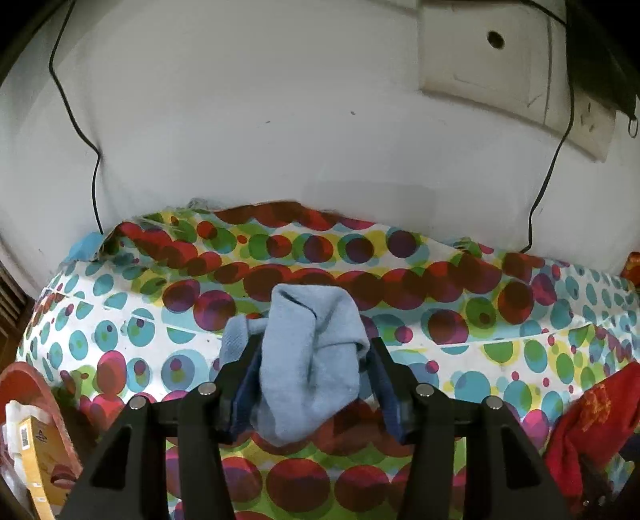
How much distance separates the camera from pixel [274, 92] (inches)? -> ~4.3 in.
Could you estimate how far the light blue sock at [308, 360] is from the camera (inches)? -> ~3.4 in.
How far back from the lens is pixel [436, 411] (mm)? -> ~61 mm.
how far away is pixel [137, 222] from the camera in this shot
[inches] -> ~6.7 in.
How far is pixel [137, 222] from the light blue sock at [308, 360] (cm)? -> ~19.4 cm.
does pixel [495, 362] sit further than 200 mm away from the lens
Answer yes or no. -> No.
